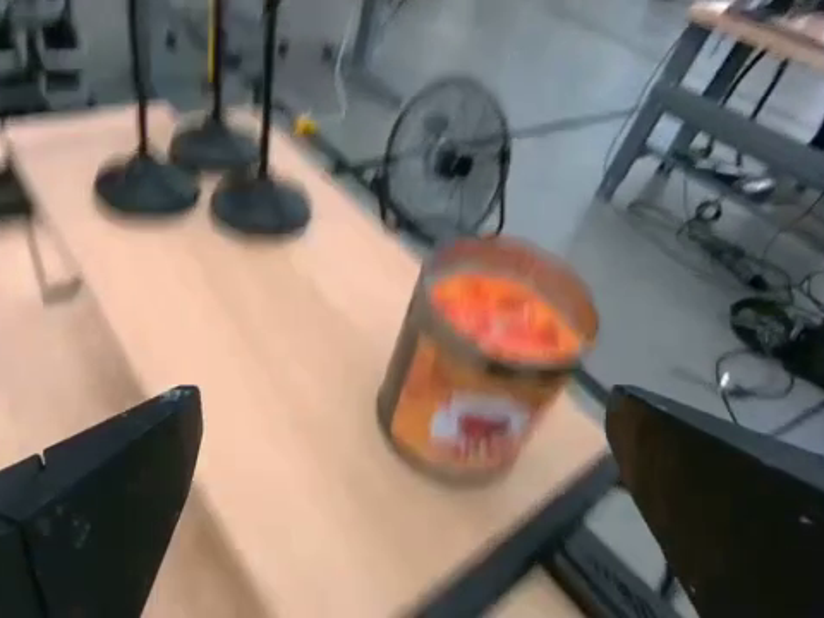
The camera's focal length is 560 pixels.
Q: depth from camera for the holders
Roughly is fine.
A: 368 mm.
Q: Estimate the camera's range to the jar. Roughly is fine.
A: 211 mm.
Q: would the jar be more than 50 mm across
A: Yes.
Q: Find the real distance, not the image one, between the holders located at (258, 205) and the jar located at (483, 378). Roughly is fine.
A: 215 mm.
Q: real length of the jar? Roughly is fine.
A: 114 mm.
